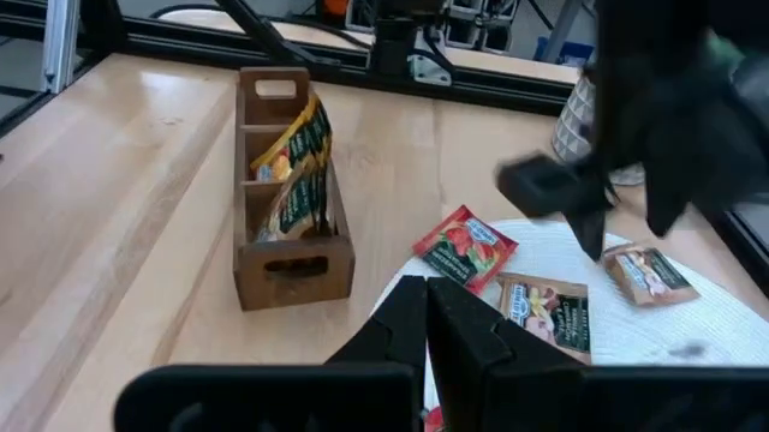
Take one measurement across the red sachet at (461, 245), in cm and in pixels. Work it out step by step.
Actual size ~ 6.5 cm
Edge pixels: (436, 227), (498, 271)
Size in pixels = sqrt((498 - 436)**2 + (271 - 227)**2) = 76 px
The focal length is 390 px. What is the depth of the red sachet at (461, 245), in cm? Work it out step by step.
Depth = focal length * actual size / size in pixels = 390 * 6.5 / 76 = 33.4 cm
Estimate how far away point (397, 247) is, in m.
0.334
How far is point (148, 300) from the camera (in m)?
0.270
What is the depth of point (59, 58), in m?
0.431
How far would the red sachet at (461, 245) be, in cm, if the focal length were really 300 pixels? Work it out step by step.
Depth = focal length * actual size / size in pixels = 300 * 6.5 / 76 = 25.7 cm
